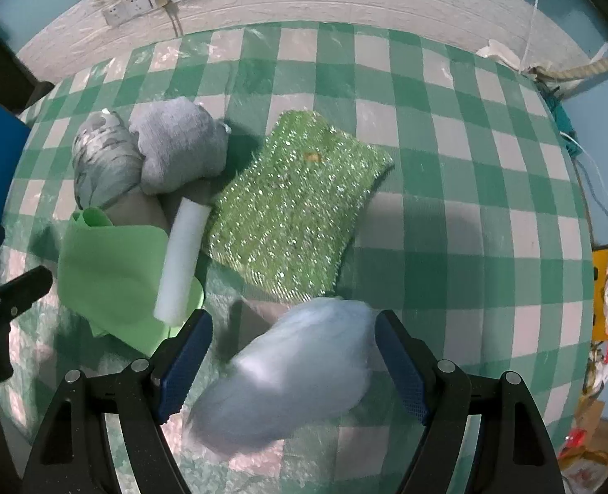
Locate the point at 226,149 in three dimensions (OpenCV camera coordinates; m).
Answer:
(-0.044, -0.055, 0.134)

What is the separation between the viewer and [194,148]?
0.369ft

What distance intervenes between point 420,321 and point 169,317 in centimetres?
14.1

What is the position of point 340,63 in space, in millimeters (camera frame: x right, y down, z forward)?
(29, -141, 160)

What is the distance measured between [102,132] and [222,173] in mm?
86

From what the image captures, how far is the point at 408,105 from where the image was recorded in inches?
6.30

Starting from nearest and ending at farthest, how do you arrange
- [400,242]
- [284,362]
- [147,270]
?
[284,362], [147,270], [400,242]

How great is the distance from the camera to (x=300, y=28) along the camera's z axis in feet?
0.510

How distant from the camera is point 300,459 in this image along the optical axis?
4.28 inches

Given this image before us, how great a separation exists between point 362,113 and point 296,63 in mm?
66

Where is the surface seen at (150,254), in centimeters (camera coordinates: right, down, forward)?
(-8.2, 0.4, 12.0)

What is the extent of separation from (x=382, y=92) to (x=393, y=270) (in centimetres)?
12.9

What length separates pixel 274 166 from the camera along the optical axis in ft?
0.462

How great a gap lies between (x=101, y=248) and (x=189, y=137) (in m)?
0.072

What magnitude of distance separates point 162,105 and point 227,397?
0.140 m

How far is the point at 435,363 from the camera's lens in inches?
2.85

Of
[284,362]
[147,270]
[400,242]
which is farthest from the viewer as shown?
[400,242]

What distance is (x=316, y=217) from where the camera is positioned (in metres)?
0.136

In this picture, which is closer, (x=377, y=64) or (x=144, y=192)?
(x=144, y=192)

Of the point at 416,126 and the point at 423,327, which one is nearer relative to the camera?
the point at 423,327

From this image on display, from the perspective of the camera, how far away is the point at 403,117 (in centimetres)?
15.9

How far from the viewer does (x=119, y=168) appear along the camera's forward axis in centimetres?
11.0

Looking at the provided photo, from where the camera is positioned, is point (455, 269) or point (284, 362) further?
point (455, 269)
